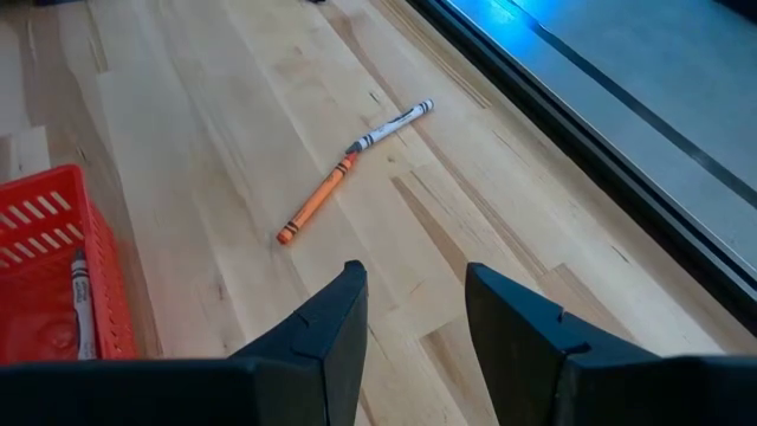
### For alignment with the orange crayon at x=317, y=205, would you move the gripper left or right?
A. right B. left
B.

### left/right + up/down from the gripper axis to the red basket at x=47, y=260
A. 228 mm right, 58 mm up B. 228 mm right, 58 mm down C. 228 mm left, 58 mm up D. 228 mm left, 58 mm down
D.

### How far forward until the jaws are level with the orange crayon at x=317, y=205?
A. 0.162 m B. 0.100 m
A.

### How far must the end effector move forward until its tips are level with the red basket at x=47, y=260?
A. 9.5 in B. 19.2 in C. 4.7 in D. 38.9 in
C.

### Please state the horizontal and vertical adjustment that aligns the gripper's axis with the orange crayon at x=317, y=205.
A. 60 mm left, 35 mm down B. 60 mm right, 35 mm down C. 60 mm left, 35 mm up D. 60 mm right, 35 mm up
A.

